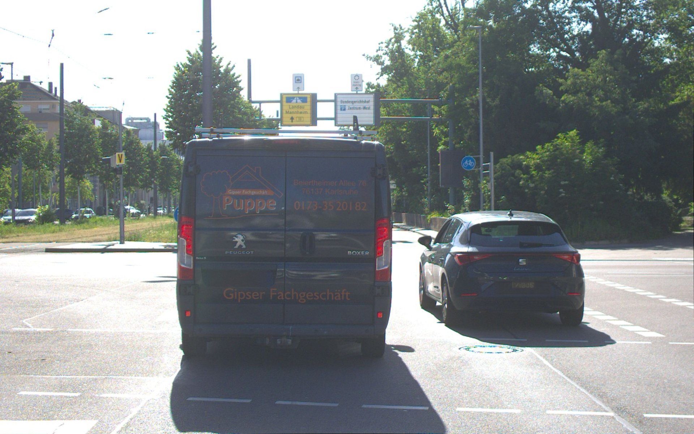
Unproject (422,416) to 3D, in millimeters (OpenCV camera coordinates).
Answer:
(576, 1503, 9183)

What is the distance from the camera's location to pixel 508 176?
48.9 m

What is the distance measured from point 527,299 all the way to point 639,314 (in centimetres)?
351

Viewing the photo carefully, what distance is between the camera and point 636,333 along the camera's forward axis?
1486cm

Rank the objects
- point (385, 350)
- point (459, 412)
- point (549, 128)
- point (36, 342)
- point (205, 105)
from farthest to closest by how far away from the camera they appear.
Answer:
point (549, 128) > point (205, 105) > point (36, 342) > point (385, 350) > point (459, 412)

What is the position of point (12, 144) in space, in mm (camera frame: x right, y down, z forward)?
(-15562, -3193, 58082)

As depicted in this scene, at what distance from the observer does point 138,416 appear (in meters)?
9.20

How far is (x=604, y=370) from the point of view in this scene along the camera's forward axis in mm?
11719

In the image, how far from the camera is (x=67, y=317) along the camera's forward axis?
16311mm

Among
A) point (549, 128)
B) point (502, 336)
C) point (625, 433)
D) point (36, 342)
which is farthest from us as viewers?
point (549, 128)

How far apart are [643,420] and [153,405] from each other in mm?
3690

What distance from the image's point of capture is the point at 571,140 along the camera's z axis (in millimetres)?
47497

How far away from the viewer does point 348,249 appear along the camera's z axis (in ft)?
37.2

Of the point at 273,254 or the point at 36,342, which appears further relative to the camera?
the point at 36,342

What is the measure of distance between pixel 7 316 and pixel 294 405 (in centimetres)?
794

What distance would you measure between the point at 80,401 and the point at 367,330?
2.84 meters

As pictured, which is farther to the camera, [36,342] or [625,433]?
[36,342]

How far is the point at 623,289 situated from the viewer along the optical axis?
863 inches

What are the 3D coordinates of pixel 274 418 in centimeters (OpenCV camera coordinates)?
(-51, 150, 907)

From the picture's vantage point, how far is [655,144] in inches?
1972

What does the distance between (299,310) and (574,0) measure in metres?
59.6

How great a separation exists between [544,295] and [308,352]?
4.33 metres
